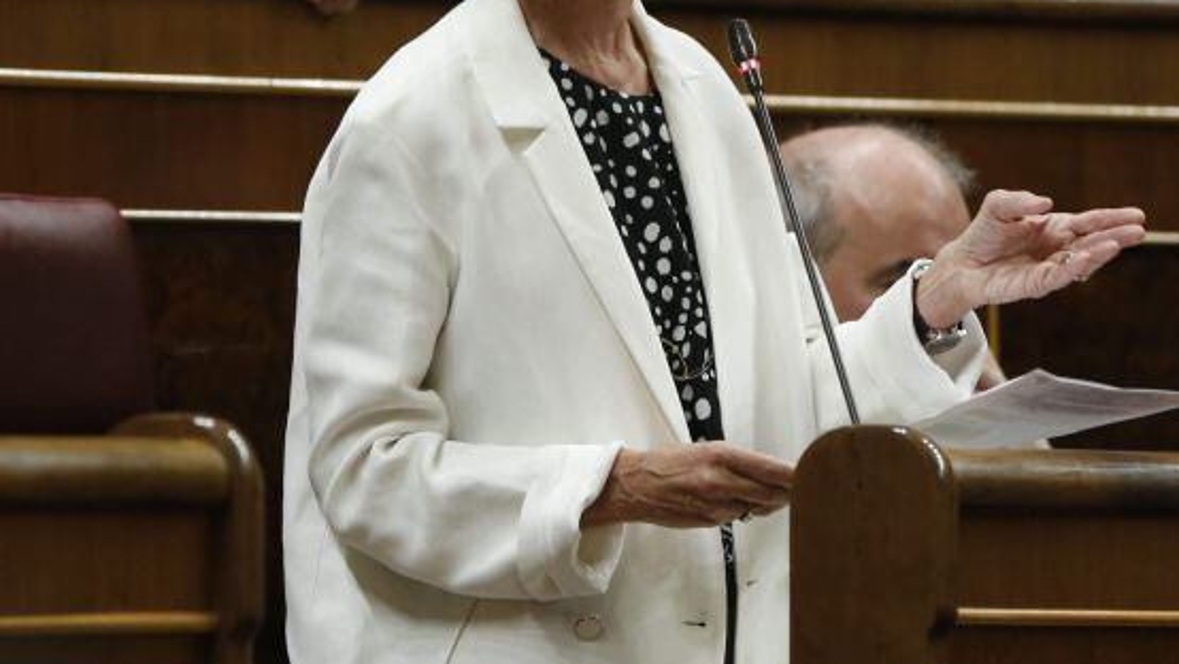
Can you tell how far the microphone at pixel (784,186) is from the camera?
Its depth is about 2.655 m.
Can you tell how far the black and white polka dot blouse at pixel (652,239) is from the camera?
Its depth is about 2.673 m.
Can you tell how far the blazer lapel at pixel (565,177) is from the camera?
Its depth is about 2.626 m.
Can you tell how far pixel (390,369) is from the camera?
Its depth is about 2.571 m.
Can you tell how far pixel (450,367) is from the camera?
Its depth is about 2.609 m.
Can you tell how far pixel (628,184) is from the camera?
Its depth is about 2.683 m.
